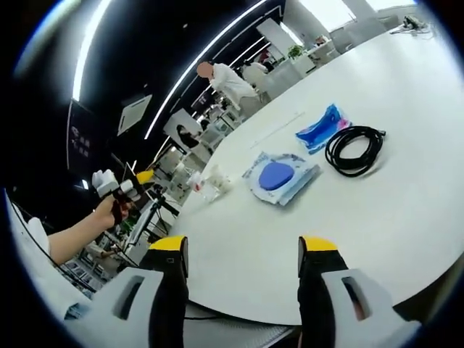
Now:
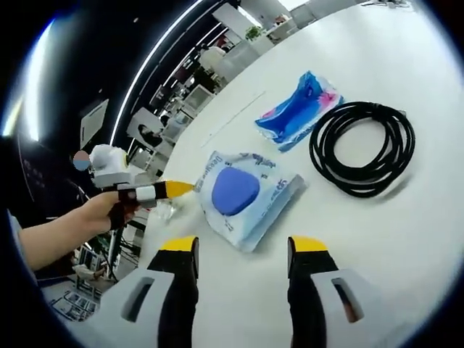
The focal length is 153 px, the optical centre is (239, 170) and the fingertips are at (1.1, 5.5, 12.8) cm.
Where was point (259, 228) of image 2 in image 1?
[291, 191]
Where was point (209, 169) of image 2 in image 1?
[257, 163]
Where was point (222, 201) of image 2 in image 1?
[266, 182]
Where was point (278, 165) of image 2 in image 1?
[307, 161]
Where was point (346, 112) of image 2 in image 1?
[348, 132]
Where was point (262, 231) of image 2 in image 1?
[293, 193]
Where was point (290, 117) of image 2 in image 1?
[318, 133]
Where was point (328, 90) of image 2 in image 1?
[343, 118]
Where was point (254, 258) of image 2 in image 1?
[285, 212]
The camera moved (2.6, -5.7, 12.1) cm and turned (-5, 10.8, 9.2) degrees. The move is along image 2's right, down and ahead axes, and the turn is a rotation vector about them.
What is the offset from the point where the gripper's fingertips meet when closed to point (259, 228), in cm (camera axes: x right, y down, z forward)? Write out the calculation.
Match in image 1: (291, 191)
Lens distortion: small
With the camera's turn undone = (291, 191) rotated by (5, -10.8, -9.2) degrees = (262, 171)
Shift in y = 171 - 228 = -57 px
Pixels from centre = 171 - 170 = 1 px
Depth = (focal length * move down - pixels from centre * move ahead) / shift = (153 * (-5.7) - 1 * 12.1) / (-57) = (-872.1 - 12.1) / (-57) = -884.2 / (-57) = 15.5 cm
Right of the camera ~ 2.2 cm
Down from the camera ~ 6.3 cm
From the fingertips = (right, down, depth) - fingertips = (2.2, 6.3, 15.5) - (1.1, 5.5, 12.8) = (1.1, 0.8, 2.7) cm
Between the fingers? no
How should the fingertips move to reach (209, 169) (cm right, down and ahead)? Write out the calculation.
Match in image 1: (257, 163)
Lens distortion: small
With the camera's turn undone = (257, 163) rotated by (5, -10.8, -9.2) degrees = (226, 149)
Shift in y = 149 - 169 = -20 px
Pixels from centre = 149 - 170 = -21 px
Depth = (focal length * move down - pixels from centre * move ahead) / shift = (153 * (-5.7) - (-21) * 12.1) / (-20) = (-872.1 - (-254.1)) / (-20) = -618 / (-20) = 30.9 cm
Right of the camera = (x - centre x) * depth / focal length = (209 - 239) * 30.9 / 153 = -6.1 cm
Down from the camera = (y - centre y) * depth / focal length = (169 - 170) * 30.9 / 153 = -0.2 cm
From the fingertips = (right, down, depth) - fingertips = (-6.1, -0.2, 30.9) - (1.1, 5.5, 12.8) = (-7.2, -5.7, 18.1) cm
Between the fingers? no
